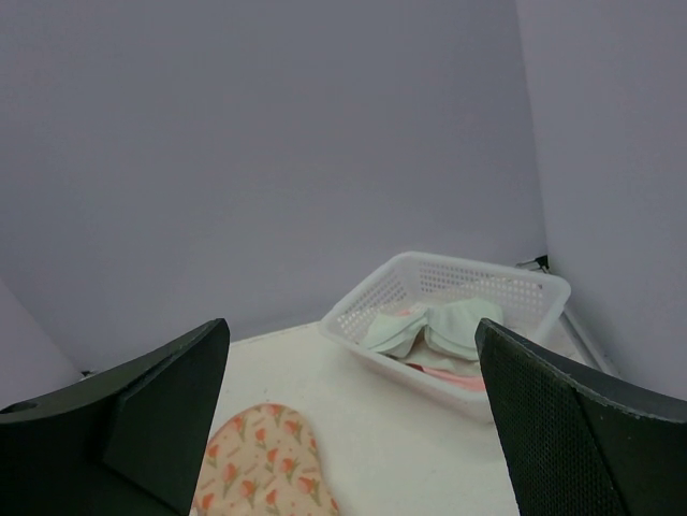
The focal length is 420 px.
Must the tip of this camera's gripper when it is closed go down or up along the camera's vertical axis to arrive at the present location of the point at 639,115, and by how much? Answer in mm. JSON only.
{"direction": "up", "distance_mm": 170}

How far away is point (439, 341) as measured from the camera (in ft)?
2.131

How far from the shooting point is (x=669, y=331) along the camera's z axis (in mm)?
474

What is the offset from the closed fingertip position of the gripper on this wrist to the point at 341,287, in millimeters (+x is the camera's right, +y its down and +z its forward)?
(-22, 33, 796)

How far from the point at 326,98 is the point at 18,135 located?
1.972 ft

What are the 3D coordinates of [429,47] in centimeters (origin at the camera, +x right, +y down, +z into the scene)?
(13.0, -36.2, 70.1)

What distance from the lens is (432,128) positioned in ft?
2.515

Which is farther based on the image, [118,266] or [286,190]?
[118,266]

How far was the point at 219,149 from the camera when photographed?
2.631 ft

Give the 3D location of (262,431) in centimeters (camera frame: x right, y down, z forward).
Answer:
(-14.2, 26.3, 66.5)

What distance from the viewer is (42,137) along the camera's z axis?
31.58 inches

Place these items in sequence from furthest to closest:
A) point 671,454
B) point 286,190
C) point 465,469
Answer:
point 286,190, point 465,469, point 671,454

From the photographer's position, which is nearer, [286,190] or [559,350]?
[559,350]

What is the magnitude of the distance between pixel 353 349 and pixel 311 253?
303 millimetres

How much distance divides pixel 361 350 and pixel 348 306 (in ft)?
0.444

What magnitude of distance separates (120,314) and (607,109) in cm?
104.7

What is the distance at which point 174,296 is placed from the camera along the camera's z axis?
0.976m

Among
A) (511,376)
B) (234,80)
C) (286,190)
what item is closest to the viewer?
(511,376)

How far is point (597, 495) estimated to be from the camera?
0.074m

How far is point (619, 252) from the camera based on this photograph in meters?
0.548

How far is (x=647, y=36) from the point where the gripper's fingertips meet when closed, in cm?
42.6

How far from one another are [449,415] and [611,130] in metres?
0.433

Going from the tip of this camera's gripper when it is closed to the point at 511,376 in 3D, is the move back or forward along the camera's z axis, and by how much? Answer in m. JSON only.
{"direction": "back", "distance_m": 0.035}

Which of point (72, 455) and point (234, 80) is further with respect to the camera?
point (234, 80)

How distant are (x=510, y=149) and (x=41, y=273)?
3.450 ft

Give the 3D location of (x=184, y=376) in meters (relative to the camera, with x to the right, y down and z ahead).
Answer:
(-0.044, 0.029, 0.110)

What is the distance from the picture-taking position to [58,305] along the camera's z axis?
100.5 centimetres
